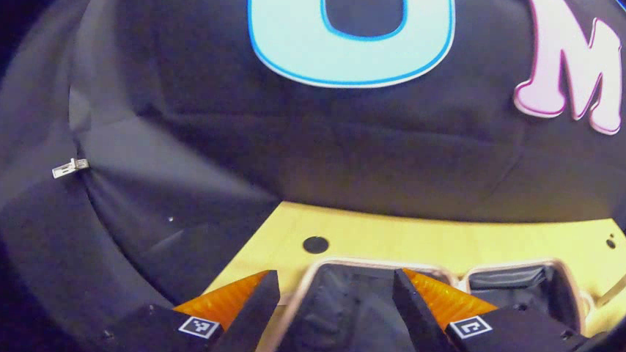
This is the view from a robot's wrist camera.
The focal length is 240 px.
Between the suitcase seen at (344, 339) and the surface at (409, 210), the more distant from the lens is the surface at (409, 210).
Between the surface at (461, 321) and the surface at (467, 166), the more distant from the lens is the surface at (467, 166).
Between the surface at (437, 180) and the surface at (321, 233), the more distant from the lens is the surface at (321, 233).
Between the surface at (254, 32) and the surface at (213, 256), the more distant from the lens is the surface at (213, 256).
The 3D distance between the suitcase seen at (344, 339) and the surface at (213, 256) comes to 40.9 cm.
